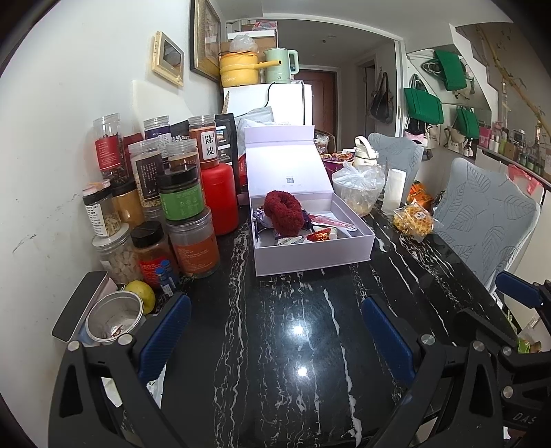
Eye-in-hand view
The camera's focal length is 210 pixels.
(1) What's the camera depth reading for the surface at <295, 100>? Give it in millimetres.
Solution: Approx. 1042 mm
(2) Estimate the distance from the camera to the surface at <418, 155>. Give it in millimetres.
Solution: Approx. 653 mm
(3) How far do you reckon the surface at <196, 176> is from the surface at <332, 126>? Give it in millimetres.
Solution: Approx. 4090 mm
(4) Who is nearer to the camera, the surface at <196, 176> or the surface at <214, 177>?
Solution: The surface at <196, 176>
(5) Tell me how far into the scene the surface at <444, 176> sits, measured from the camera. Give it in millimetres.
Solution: Approx. 1788 mm
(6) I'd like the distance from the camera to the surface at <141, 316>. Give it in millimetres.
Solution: Approx. 214 mm
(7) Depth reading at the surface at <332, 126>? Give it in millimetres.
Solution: Approx. 3656 mm
